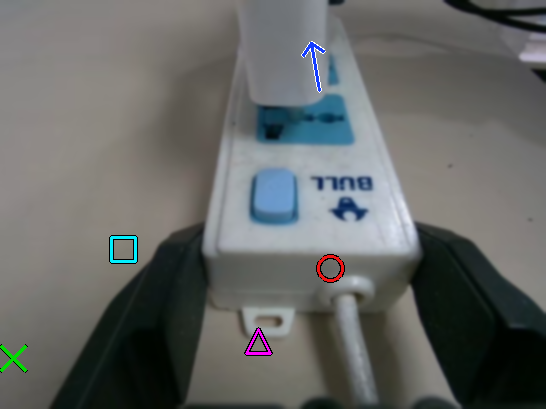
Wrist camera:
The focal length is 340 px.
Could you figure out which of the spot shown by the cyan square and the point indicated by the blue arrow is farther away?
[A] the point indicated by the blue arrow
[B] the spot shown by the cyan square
B
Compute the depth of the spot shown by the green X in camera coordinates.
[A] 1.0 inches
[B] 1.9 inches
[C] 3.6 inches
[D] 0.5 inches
C
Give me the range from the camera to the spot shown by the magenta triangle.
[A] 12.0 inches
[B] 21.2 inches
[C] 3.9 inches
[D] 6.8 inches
C
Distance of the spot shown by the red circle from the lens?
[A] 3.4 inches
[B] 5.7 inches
A
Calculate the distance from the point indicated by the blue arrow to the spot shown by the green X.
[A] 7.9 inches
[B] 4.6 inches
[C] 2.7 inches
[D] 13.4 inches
B
